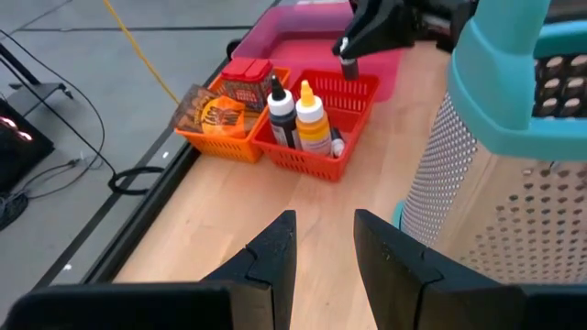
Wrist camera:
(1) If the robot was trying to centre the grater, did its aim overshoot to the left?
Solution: Yes
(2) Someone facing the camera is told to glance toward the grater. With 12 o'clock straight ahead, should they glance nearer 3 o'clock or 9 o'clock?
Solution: 9 o'clock
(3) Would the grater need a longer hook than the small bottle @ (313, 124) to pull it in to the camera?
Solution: No
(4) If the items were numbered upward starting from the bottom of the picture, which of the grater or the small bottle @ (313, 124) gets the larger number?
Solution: The small bottle
